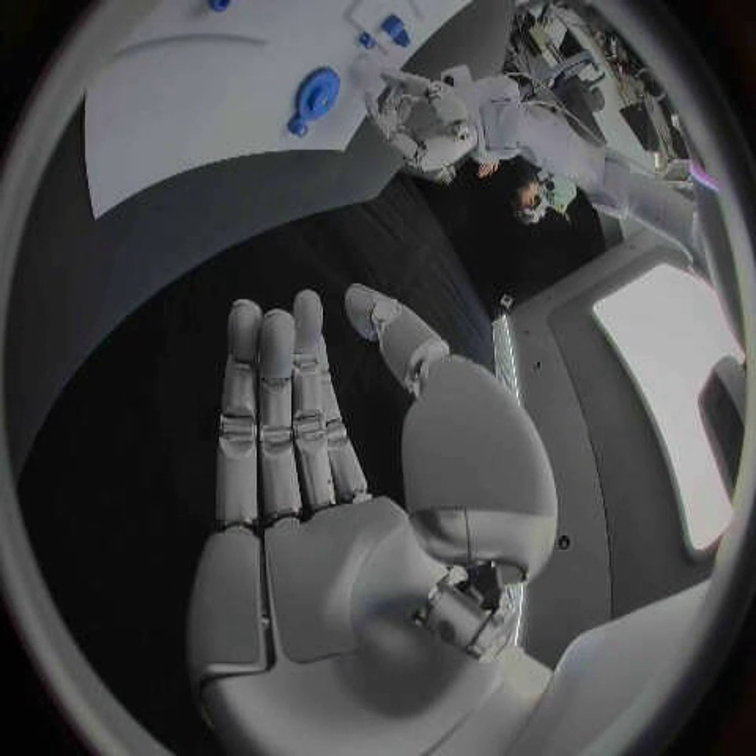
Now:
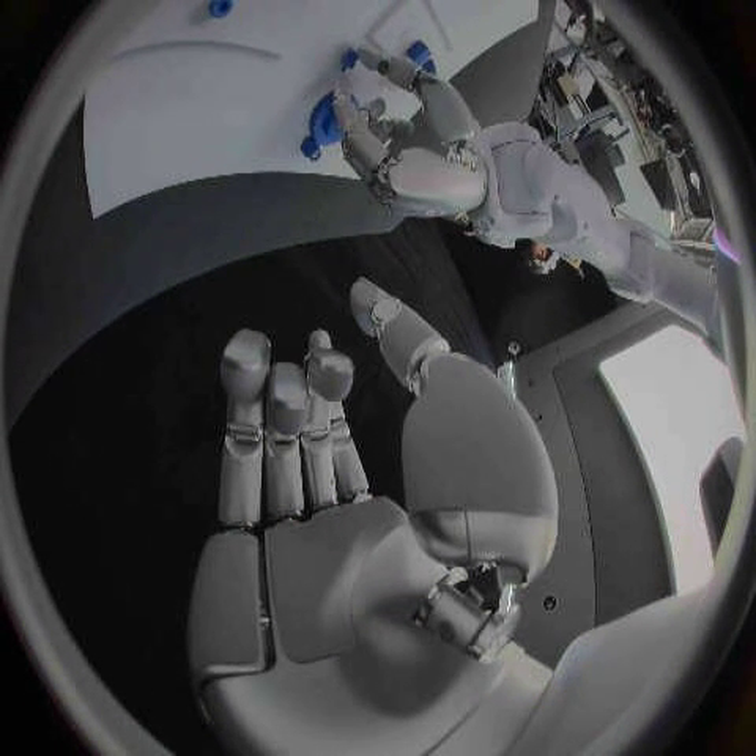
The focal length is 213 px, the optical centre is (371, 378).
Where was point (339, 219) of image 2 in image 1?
[326, 192]
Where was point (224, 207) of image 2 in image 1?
[220, 193]
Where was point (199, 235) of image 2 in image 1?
[197, 224]
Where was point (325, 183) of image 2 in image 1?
[312, 158]
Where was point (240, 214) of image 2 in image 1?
[234, 199]
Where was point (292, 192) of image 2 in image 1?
[282, 171]
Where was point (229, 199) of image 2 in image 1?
[224, 184]
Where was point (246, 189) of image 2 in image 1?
[240, 173]
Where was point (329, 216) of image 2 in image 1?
[317, 190]
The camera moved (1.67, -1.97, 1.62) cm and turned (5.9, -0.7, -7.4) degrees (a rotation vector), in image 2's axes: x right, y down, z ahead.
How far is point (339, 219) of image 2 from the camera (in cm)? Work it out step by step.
Match in image 1: (326, 192)
Lens distortion: too large to triangulate
Estimated depth ≈ 42.2 cm
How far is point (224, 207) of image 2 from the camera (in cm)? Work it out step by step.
Match in image 1: (220, 193)
Lens distortion: too large to triangulate
Estimated depth ≈ 18.3 cm
